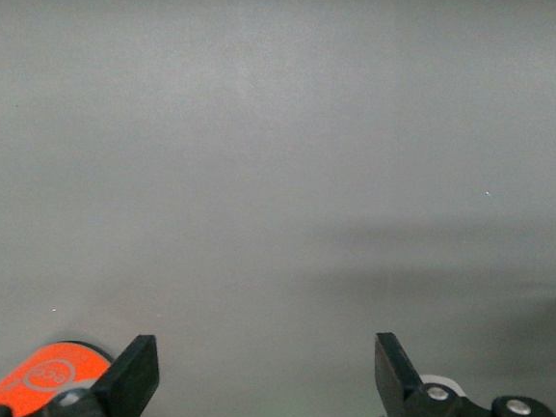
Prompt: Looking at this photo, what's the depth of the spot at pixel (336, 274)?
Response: approx. 22.9 inches

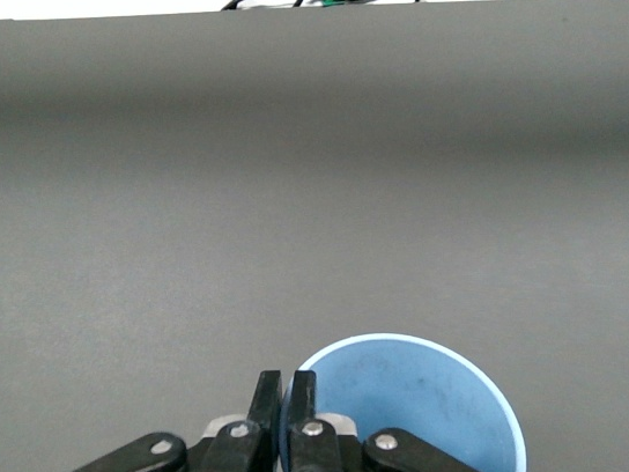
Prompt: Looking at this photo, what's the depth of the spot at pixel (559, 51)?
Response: approx. 18.7 inches

